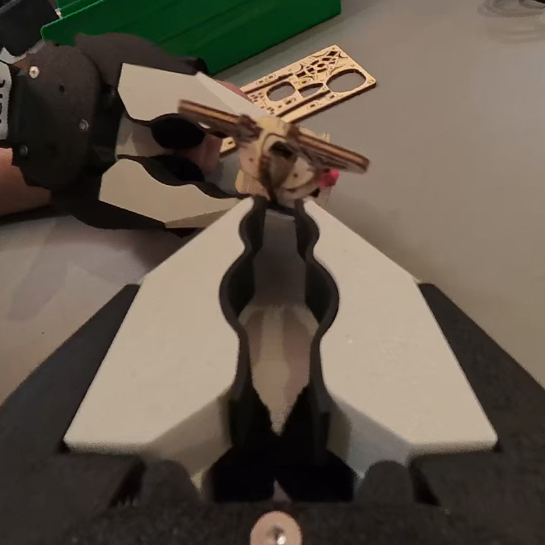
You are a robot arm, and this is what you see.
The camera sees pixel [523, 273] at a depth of 18.9 centimetres.
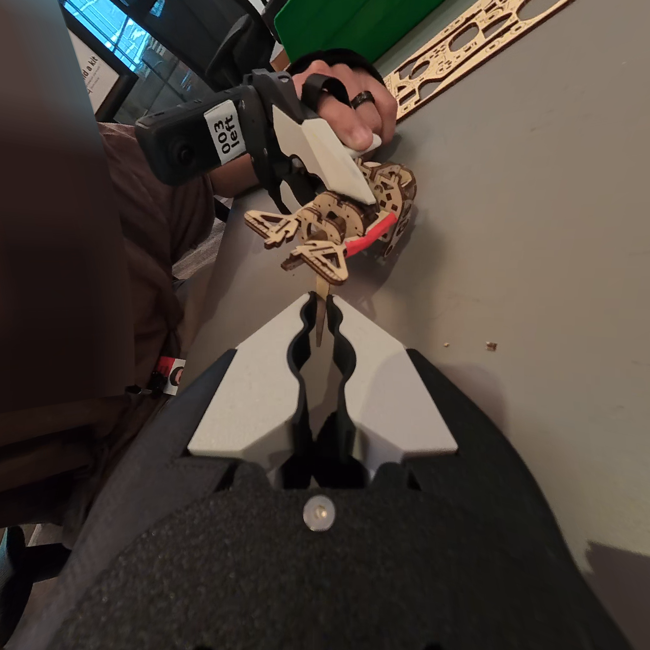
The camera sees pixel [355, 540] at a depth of 4.6 centimetres.
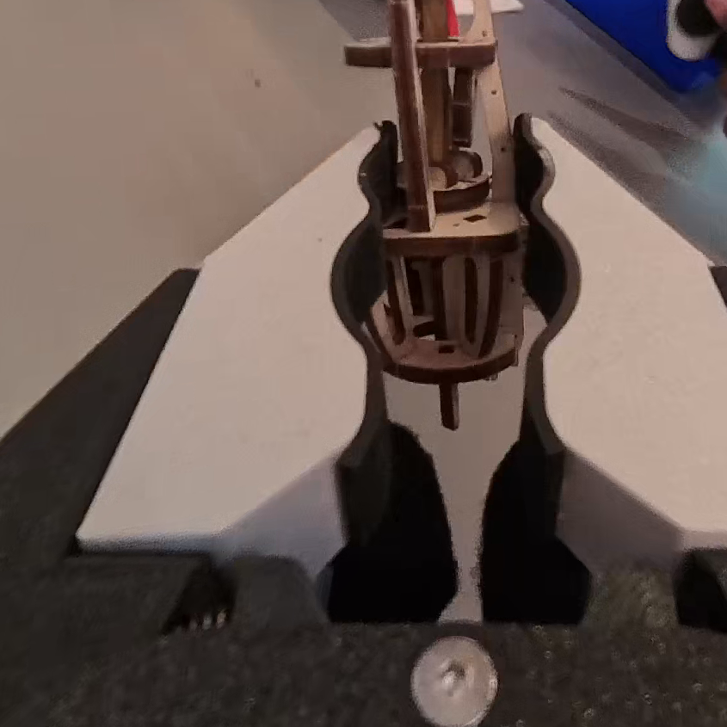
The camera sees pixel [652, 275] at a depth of 8.9 centimetres.
